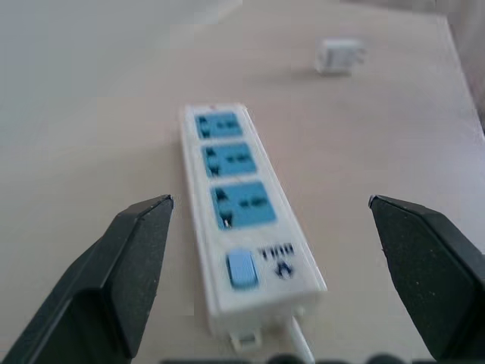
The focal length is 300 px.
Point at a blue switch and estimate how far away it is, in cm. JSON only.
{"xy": [243, 274], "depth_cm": 14.3}
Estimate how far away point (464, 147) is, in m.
0.29
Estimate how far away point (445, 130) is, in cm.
31.5
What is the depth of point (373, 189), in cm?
24.7
